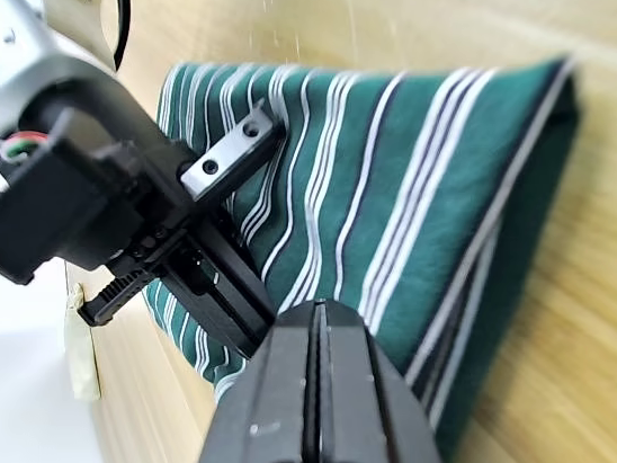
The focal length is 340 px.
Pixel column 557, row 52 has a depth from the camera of 9.4 centimetres.
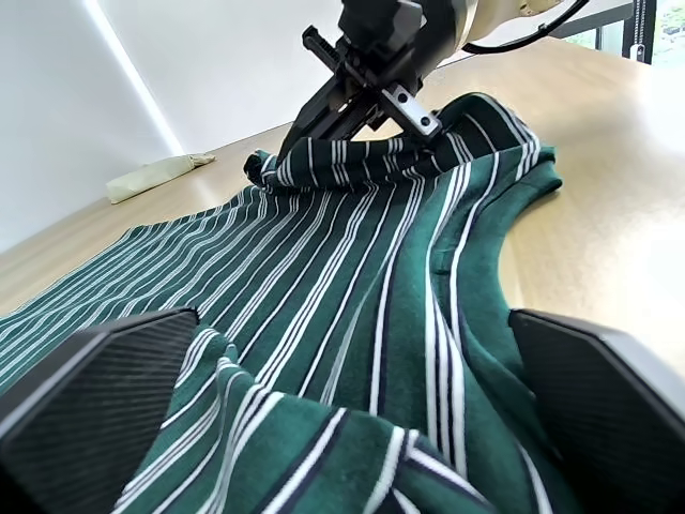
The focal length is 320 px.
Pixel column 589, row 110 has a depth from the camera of 24.5 centimetres.
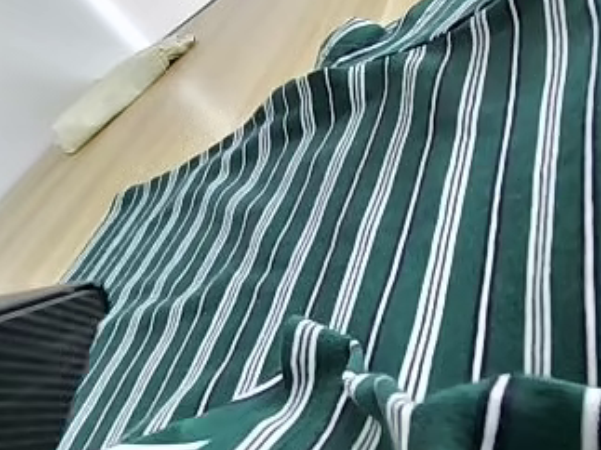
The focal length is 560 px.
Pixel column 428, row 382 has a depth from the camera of 14.2 centimetres.
